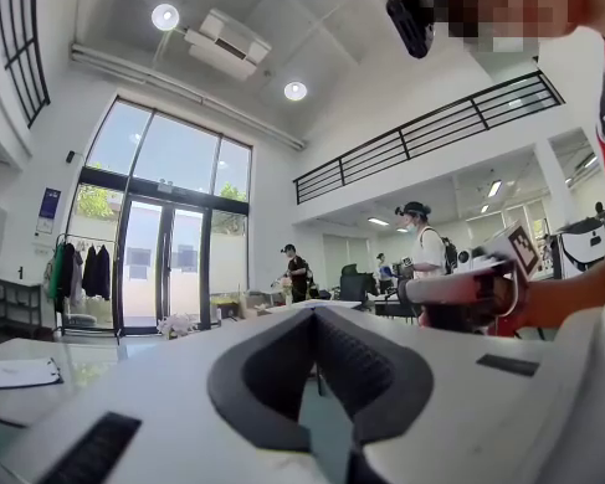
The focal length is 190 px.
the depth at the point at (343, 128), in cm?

about 359.6 cm

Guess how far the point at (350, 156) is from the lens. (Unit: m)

about 3.498 m

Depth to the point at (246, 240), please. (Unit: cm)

about 379.9 cm

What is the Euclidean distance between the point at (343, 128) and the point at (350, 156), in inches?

about 30.4 in

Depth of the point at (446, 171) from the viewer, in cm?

about 215.6 cm

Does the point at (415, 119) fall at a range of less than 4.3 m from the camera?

yes

